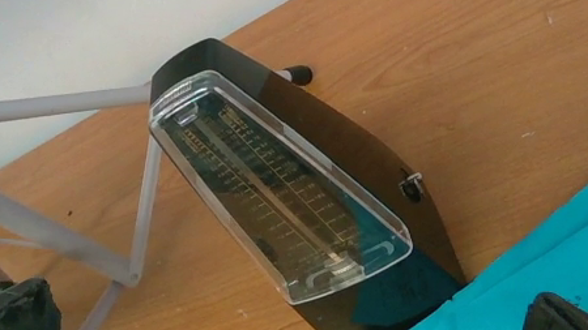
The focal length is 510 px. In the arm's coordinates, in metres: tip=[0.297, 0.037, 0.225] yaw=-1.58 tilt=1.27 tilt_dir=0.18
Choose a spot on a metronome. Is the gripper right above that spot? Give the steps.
Metronome: pixel (327, 209)
Going straight down, the gripper lands: below the picture
Error right in the picture ≈ -0.048 m
Error up in the picture ≈ 0.100 m
Picture right, in the arm's axes = (cos(yaw), sin(yaw)) = (cos(-1.58), sin(-1.58)) = (-0.009, -1.000)
Picture up, in the arm's axes = (-sin(yaw), cos(yaw)) = (1.000, -0.009)
Move = error right · picture right + error up · picture up = -0.048 · (-0.009, -1.000) + 0.100 · (1.000, -0.009) = (0.100, 0.047) m
New position = tip + move = (0.297, 0.037) + (0.100, 0.047) = (0.397, 0.084) m
Distance to move = √(0.100² + 0.047²) = 0.110 m
Lined up (within 0.02 m)? 0.110 ≥ 0.02, so no
